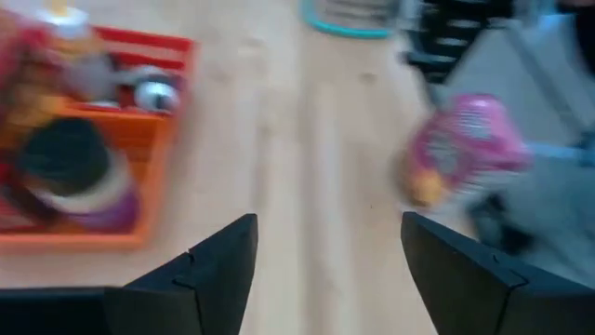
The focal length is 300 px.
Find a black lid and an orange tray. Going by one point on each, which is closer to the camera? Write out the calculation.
Black lid: pixel (62, 158), depth ≈ 16.2 cm
Orange tray: pixel (139, 131), depth ≈ 25.9 cm
Depths: 16.2 < 25.9
Closer: black lid
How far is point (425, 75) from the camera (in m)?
0.463
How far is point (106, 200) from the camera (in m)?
0.191
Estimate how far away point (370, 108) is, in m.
0.397
